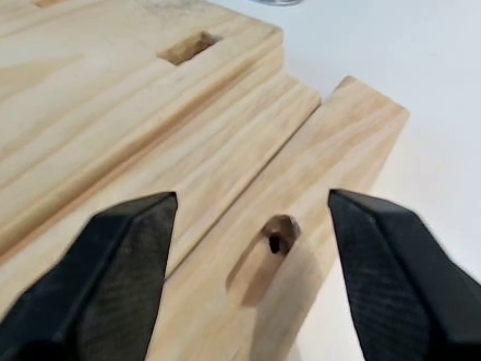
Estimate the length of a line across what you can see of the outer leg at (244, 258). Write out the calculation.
True size ≈ 3.9 cm
Edges: (203, 237), (317, 295)
Apparent size = sqrt((317 - 203)^2 + (295 - 237)^2) = 128 px
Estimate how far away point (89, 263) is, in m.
0.061
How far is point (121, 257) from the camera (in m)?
0.064
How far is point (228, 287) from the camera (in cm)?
9.5
